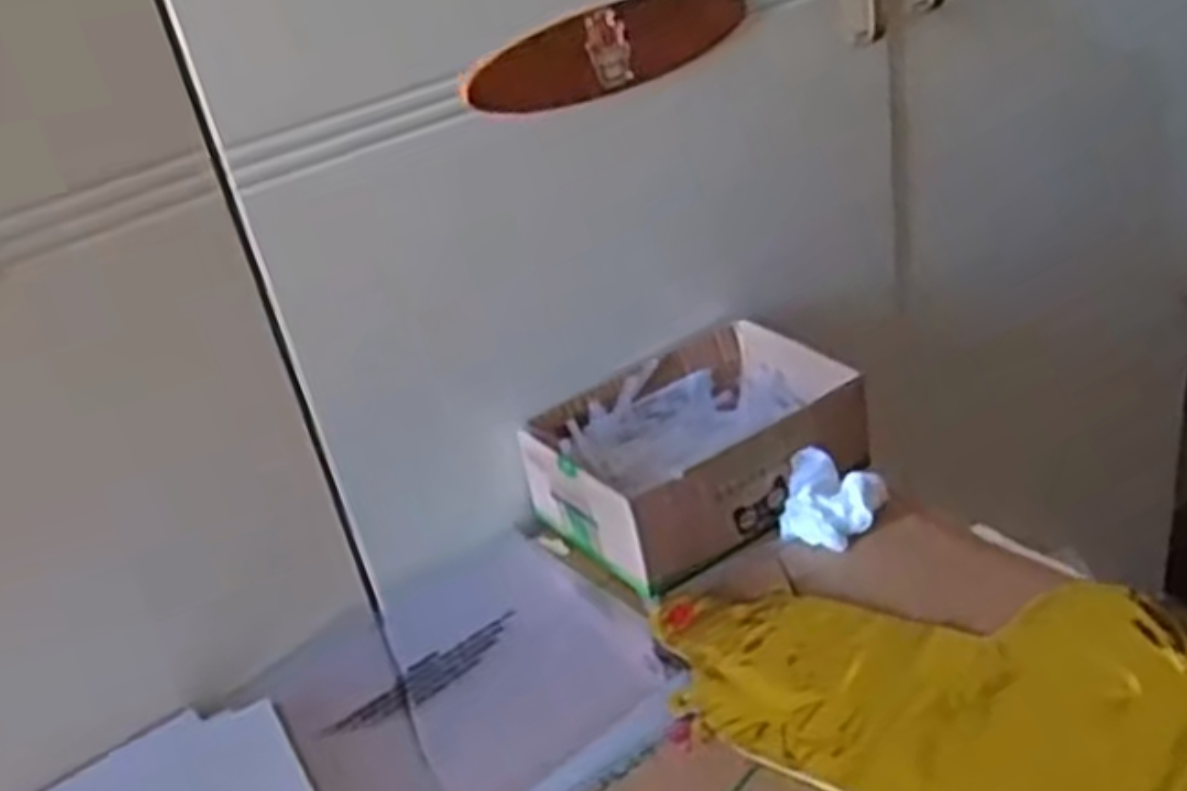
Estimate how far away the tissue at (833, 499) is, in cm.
72.3
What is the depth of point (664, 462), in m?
0.723
